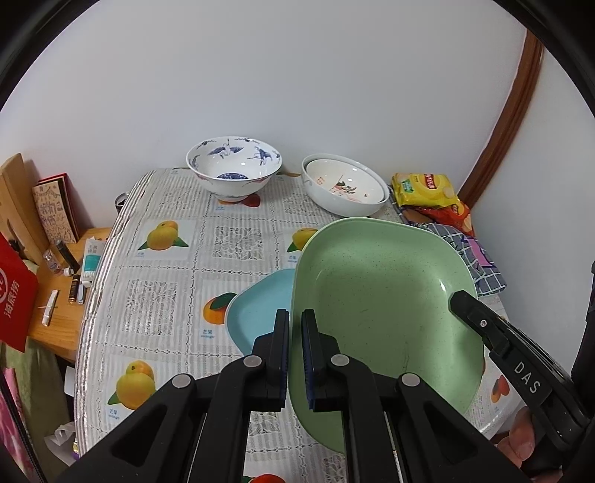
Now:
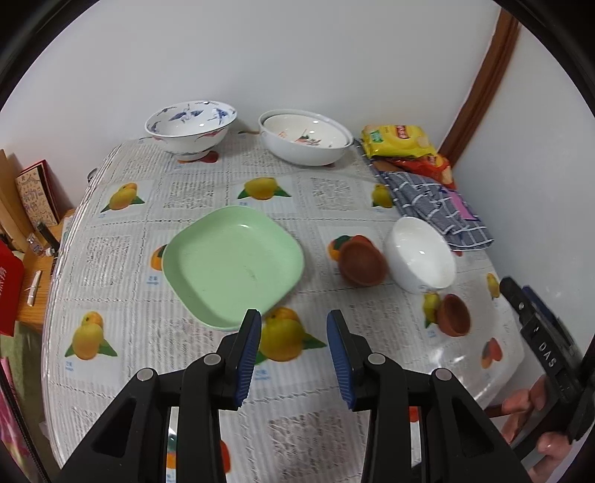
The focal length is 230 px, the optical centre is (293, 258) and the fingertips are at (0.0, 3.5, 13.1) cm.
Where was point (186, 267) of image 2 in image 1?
[245, 326]
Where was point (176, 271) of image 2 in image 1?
[237, 329]
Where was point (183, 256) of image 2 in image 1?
[243, 315]
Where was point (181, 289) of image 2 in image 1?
[243, 347]
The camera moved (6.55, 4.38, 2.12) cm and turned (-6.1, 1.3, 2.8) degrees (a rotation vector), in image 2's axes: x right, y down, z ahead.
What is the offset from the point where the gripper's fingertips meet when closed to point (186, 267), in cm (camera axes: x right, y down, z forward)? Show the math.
Match in image 1: (245, 326)
Lens distortion: too large to triangulate
Depth by eye ≈ 24.8 cm
Right of the camera ≈ -12.6 cm
Down from the camera ≈ 1.0 cm
Offset = (right, down, depth) − fingertips = (-12.6, 1.0, 24.8) − (0.0, 3.5, 13.1) = (-12.6, -2.5, 11.7) cm
If I closed now, would that point be between the fingertips? no
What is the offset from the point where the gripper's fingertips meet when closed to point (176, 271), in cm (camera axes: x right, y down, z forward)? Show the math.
Match in image 1: (237, 329)
Lens distortion: too large to triangulate
Depth by eye ≈ 23.5 cm
Right of the camera ≈ -13.3 cm
Down from the camera ≈ 1.4 cm
Offset = (right, down, depth) − fingertips = (-13.3, 1.4, 23.5) − (0.0, 3.5, 13.1) = (-13.3, -2.1, 10.4) cm
If I closed now, would that point be between the fingertips? no
